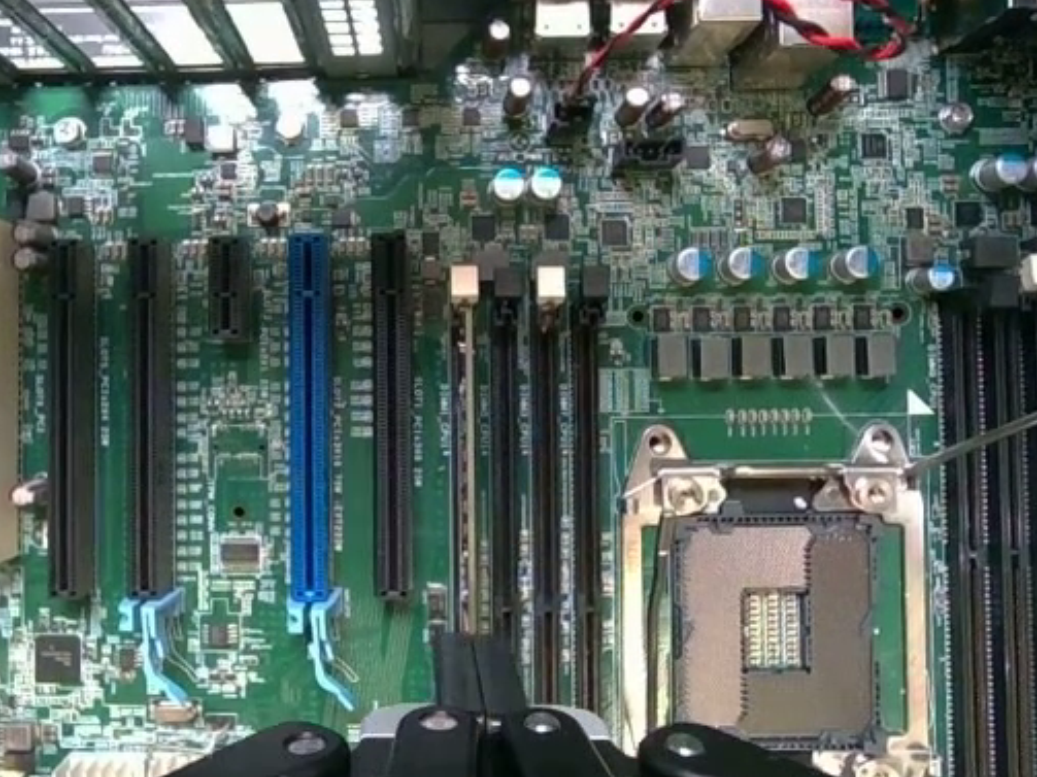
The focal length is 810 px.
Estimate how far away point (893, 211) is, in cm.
20.6
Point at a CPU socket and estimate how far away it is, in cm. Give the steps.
Pixel: (776, 604)
Edges: (621, 614), (926, 611)
Size in the image = sqrt((926 - 621)**2 + (614 - 611)**2) = 305 px
Actual size ~ 7.7 cm
Depth = focal length * actual size / size in the image = 810 * 7.7 / 305 = 20.4 cm
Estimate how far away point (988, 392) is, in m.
0.202
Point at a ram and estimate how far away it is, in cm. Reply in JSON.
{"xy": [466, 450], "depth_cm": 20.3}
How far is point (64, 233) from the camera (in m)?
0.211
